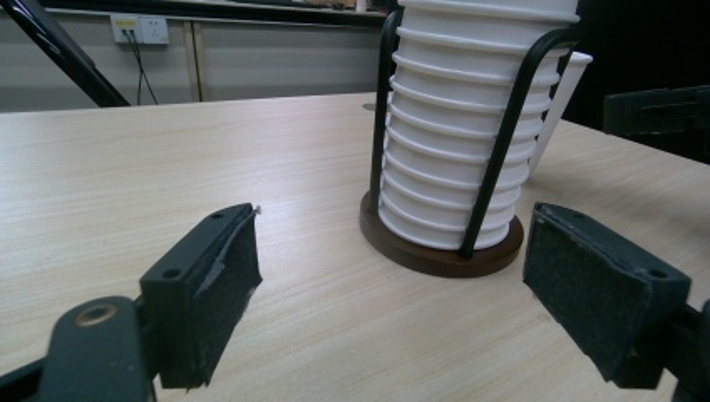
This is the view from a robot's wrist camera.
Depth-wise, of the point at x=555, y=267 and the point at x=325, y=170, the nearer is the point at x=555, y=267.
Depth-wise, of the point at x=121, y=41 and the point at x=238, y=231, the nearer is the point at x=238, y=231.
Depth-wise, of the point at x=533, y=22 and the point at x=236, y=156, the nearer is the point at x=533, y=22.
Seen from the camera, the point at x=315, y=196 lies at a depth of eleven inches.
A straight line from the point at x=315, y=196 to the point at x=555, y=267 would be eight inches long.
